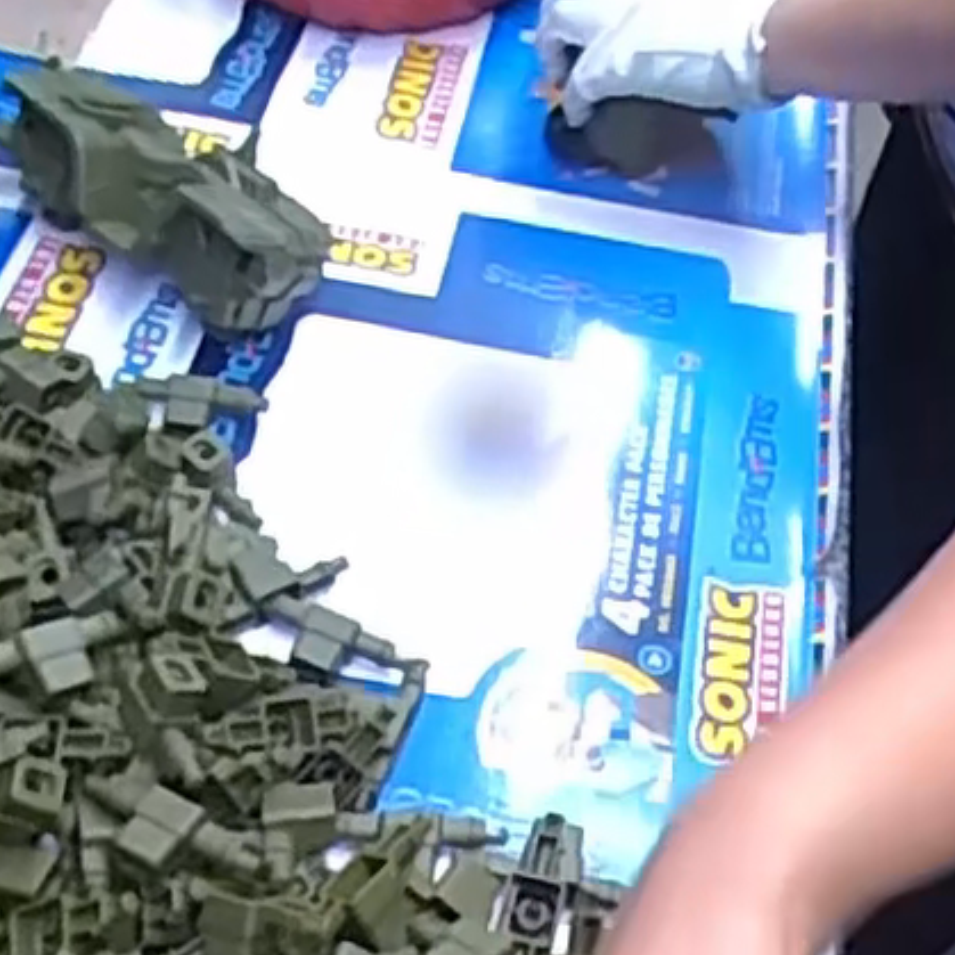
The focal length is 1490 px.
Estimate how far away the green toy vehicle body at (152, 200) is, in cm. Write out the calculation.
Endpoints: (11, 81), (315, 289)
Physical size ≈ 17.4 cm
Size in the image = √((315 − 11)² + (289 − 81)²) = 368 px
Distance from the camera = focal length × physical size ÷ size in the image = 1490 × 17.4 ÷ 368 = 70.5 cm
